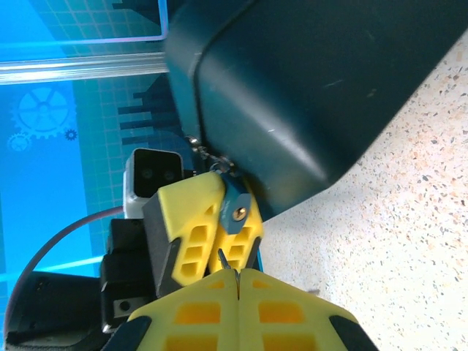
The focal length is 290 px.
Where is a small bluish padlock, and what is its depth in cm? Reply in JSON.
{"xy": [238, 197], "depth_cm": 14.1}
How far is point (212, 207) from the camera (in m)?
0.148
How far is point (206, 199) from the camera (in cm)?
14.6
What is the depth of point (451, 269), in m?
0.188
